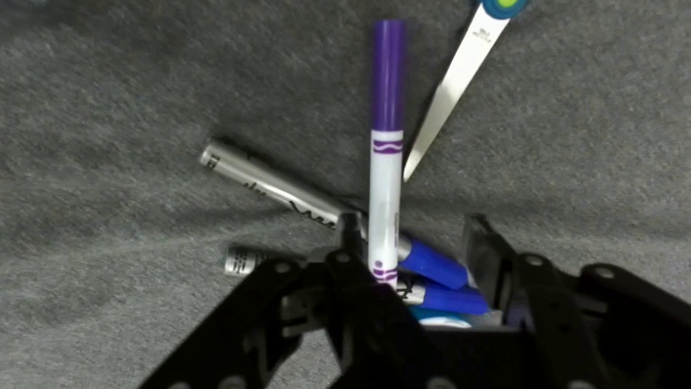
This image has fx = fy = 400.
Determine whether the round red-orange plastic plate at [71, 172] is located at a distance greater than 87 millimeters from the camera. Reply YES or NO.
The camera can't see the round red-orange plastic plate from here.
Tell me the distance between the camera and point [162, 142]. Use a full sentence.
By my estimate, point [162, 142] is 178 millimeters from the camera.
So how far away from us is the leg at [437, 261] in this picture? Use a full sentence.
I don't see any leg in this image.
